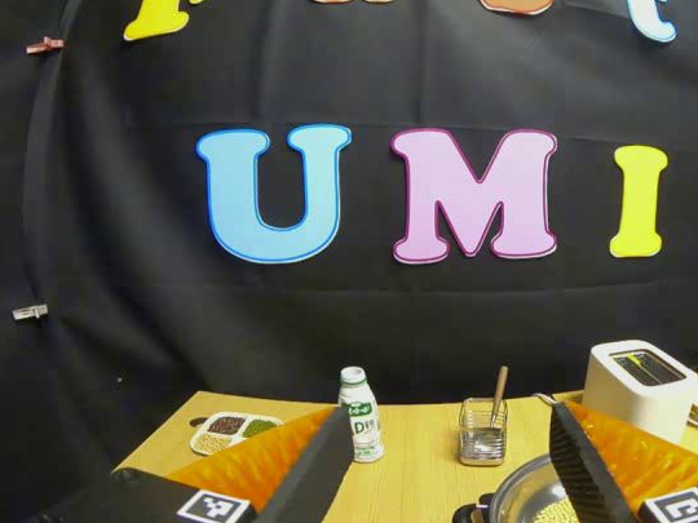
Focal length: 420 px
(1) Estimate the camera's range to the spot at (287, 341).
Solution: 89.6 cm
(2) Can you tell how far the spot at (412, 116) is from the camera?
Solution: 78.6 cm
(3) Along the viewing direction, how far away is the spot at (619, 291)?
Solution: 79.0 cm
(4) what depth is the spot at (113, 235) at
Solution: 87.5 cm
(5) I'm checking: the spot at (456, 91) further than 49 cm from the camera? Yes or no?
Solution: Yes
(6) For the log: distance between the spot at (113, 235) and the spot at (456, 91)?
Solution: 86.3 cm
